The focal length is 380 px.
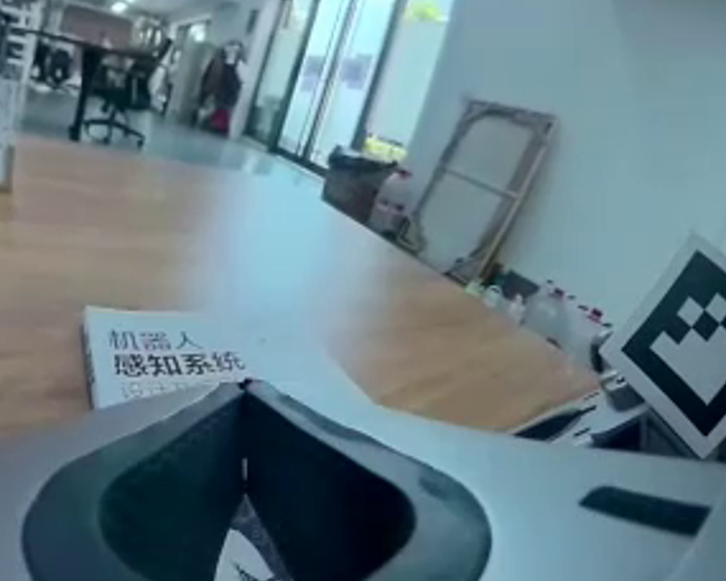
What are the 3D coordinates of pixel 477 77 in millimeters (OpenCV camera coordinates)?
(959, -1553, 2753)

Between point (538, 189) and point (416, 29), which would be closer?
point (538, 189)

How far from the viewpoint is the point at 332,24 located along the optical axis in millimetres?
3940

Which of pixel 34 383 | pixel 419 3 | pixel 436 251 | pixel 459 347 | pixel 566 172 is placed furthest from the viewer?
pixel 419 3

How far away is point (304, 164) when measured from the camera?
4362 mm

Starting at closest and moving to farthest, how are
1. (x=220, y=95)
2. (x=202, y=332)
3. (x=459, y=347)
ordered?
(x=202, y=332) → (x=459, y=347) → (x=220, y=95)

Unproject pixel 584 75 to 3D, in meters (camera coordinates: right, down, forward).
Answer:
(1.538, -1.283, 2.277)

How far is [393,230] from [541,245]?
3.678 ft

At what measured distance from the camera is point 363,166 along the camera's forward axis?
3291mm

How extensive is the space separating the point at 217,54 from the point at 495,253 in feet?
14.51

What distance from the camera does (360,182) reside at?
332.5 centimetres

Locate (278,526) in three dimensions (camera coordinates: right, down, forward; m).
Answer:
(-0.018, 0.063, 0.098)

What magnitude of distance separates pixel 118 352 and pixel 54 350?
44 mm

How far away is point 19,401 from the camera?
0.16 meters

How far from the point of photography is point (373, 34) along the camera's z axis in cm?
363.3

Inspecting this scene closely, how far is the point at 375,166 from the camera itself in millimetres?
3291

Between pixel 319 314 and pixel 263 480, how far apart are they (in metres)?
0.32

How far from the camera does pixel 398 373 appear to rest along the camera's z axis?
0.38m

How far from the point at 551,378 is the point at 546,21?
2880 millimetres

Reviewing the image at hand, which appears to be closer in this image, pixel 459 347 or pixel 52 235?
pixel 52 235

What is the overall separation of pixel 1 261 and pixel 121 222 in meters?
0.18

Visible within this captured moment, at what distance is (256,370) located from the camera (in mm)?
282

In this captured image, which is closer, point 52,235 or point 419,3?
point 52,235
